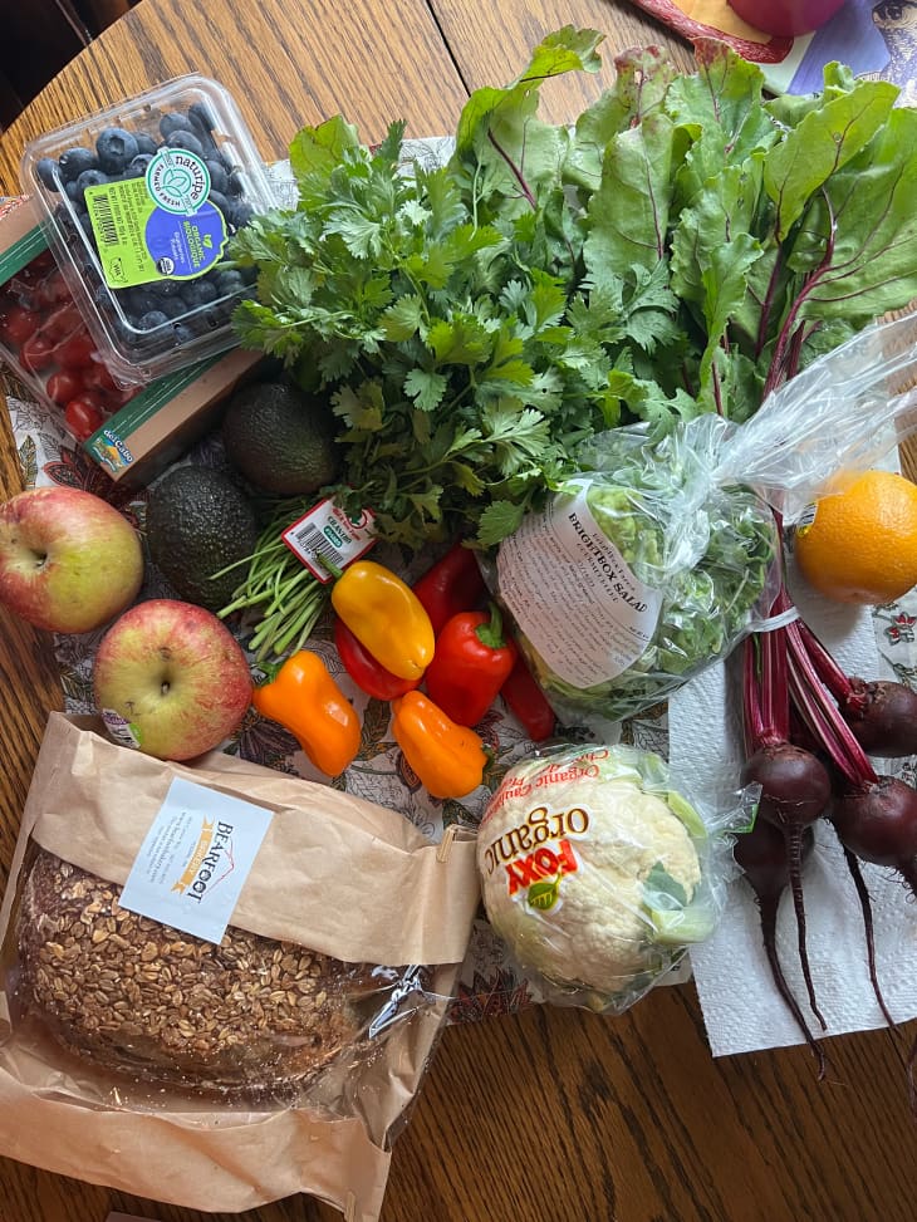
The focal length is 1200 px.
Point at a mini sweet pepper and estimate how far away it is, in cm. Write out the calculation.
Position in the image: (312, 711)
Opposite edges: (280, 666), (349, 764)
Apparent size = sqrt((349 - 280)^2 + (764 - 666)^2) = 120 px
Real size: about 6.7 cm
Distance = focal length * real size / apparent size = 1200 * 6.7 / 120 = 67.0 cm
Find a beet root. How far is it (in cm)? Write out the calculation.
Position in the image: (792, 815)
Opposite edges: (781, 742), (824, 1029)
Apparent size = sqrt((824 - 781)^2 + (1029 - 742)^2) = 290 px
Real size: about 15.3 cm
Distance = focal length * real size / apparent size = 1200 * 15.3 / 290 = 63.3 cm
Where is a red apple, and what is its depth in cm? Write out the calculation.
Position in the image: (171, 680)
Opposite edges: (128, 611), (211, 747)
Apparent size = sqrt((211 - 128)^2 + (747 - 611)^2) = 159 px
Real size: about 8.5 cm
Distance = focal length * real size / apparent size = 1200 * 8.5 / 159 = 64.2 cm
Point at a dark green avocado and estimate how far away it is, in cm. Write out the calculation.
Position in the image: (200, 533)
Opposite edges: (189, 466), (212, 611)
Apparent size = sqrt((212 - 189)^2 + (611 - 466)^2) = 147 px
Real size: about 8.0 cm
Distance = focal length * real size / apparent size = 1200 * 8.0 / 147 = 65.3 cm
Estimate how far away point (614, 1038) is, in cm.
68.2
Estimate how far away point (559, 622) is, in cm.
63.1
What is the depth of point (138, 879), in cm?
59.4
